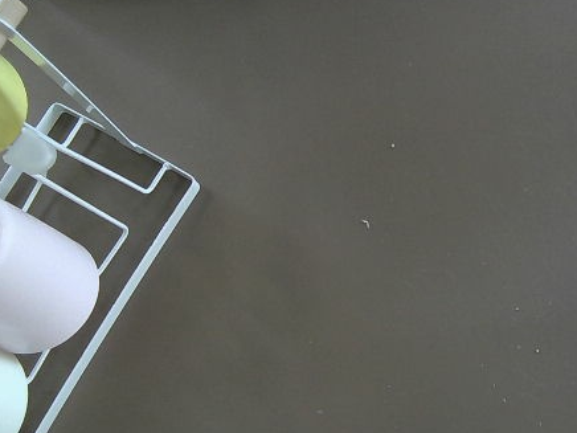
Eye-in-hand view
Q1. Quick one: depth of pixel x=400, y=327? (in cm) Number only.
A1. 42.7

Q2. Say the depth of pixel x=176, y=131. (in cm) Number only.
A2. 48.8

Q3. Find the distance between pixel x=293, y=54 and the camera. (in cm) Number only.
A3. 49.3

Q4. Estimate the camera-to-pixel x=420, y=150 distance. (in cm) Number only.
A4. 45.9

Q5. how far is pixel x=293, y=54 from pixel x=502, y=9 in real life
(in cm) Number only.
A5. 16.6

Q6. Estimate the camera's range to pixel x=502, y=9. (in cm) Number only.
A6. 48.1

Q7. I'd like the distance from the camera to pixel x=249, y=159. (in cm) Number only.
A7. 47.5

